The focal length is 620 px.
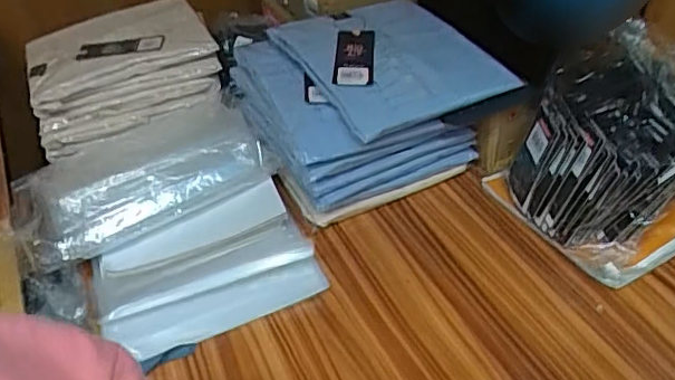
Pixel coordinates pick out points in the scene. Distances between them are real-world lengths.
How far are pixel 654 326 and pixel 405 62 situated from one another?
15.35 inches

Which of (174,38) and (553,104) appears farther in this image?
(174,38)

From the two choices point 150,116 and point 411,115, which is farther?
point 150,116

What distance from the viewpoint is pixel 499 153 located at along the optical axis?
2.522 feet

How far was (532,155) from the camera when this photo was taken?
2.230 feet

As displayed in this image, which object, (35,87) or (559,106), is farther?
(35,87)

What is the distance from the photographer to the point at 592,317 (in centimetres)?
60.0

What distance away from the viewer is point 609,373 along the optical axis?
1.822 ft

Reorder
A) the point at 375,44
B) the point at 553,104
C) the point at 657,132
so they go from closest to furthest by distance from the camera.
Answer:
the point at 657,132 < the point at 553,104 < the point at 375,44

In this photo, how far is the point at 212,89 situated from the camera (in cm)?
89.8

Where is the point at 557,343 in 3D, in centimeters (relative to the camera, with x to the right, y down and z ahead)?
(20.8, 14.5, 58.3)

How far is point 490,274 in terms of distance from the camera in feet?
2.144

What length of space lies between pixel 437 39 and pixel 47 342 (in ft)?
1.952

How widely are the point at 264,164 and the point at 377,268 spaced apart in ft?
0.633

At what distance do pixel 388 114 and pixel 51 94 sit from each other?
476 millimetres

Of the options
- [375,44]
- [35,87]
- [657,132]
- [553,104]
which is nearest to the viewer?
[657,132]

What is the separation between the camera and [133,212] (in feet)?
2.265

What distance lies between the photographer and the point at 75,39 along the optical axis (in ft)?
3.076

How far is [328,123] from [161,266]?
9.63 inches

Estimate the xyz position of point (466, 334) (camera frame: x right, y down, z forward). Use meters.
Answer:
(0.126, 0.141, 0.602)

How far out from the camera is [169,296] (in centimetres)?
65.7

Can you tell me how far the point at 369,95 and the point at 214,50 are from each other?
1.003 feet

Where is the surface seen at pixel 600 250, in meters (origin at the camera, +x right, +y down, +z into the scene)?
(0.276, 0.064, 0.644)
